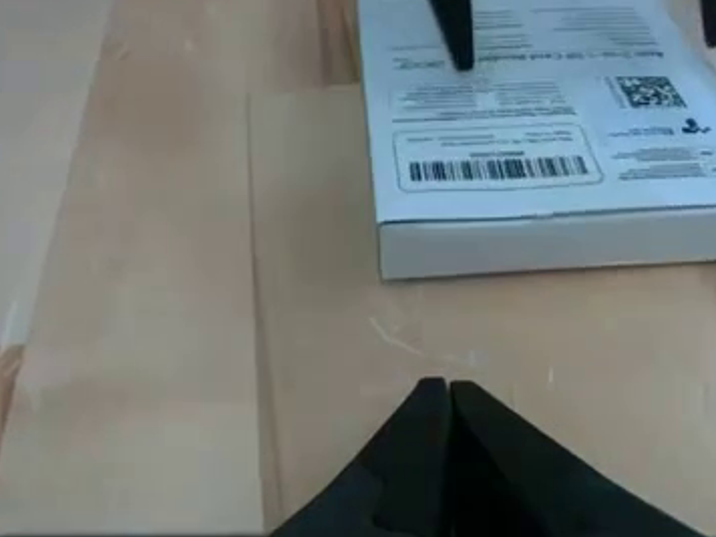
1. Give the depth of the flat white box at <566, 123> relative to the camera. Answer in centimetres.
Approximately 14.2 centimetres.
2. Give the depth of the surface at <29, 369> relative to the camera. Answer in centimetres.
Approximately 12.3 centimetres.
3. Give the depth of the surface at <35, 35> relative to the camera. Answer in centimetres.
Approximately 22.0 centimetres.
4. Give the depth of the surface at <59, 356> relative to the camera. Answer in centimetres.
Approximately 12.4 centimetres.
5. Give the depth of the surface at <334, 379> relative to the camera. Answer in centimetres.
Approximately 11.8 centimetres.
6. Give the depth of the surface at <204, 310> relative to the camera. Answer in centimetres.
Approximately 13.1 centimetres.
